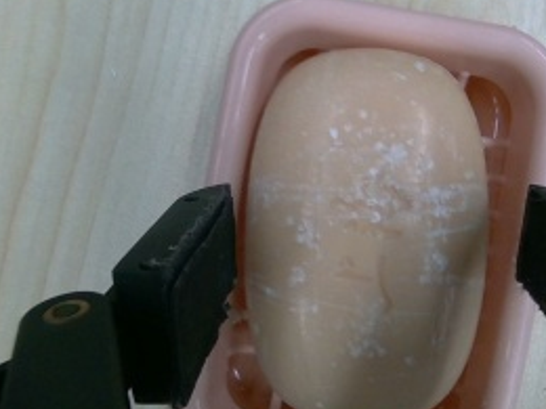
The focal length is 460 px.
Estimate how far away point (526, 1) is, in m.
0.142
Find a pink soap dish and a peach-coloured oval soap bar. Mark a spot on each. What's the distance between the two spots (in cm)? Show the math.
Pink soap dish: at (502, 66), depth ≈ 11.7 cm
Peach-coloured oval soap bar: at (366, 212), depth ≈ 8.3 cm
Difference across the image ≈ 5.2 cm
Depth difference = 11.7 - 8.3 = 3.4 cm
Distance = √(difference across the image² + depth difference²) = √(5.2² + 3.4²) = 6.2 cm
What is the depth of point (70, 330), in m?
0.061
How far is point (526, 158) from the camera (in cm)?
11.8
